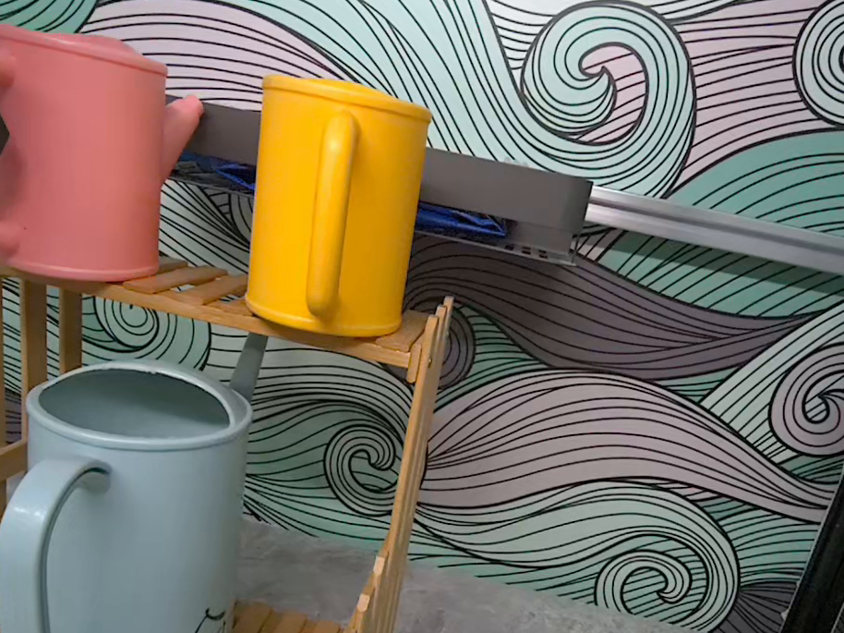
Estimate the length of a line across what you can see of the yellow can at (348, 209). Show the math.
Physical size: about 8.7 cm
Endpoints: (255, 196), (414, 219)
Size in the image = sqrt((414 - 255)^2 + (219 - 196)^2) = 161 px
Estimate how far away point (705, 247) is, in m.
0.587
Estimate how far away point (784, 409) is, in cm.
61.1
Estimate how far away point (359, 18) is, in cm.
58.5
